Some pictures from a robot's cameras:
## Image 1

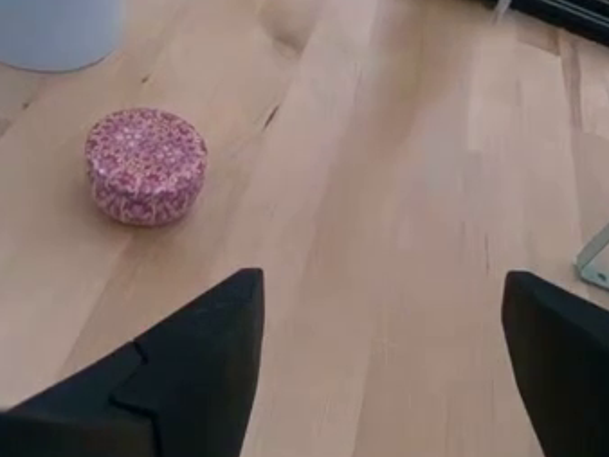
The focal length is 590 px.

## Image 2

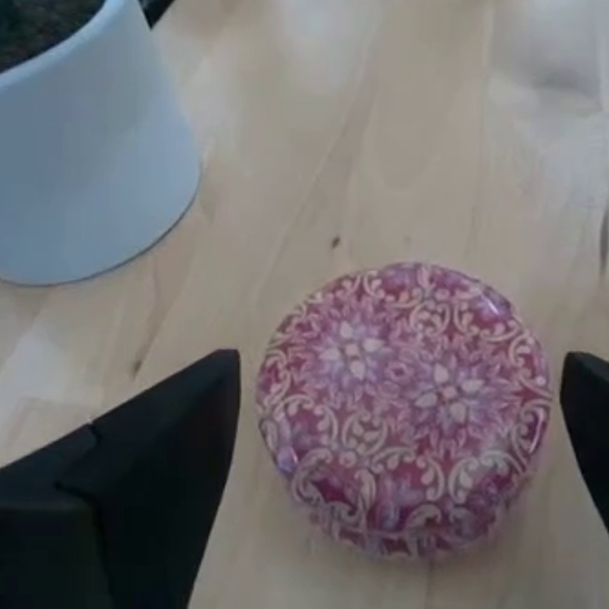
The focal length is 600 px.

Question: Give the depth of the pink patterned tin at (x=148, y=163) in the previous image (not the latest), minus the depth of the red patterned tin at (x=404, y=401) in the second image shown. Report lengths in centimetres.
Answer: 19.2

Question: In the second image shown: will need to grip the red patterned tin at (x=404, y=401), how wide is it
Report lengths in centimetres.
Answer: 5.3

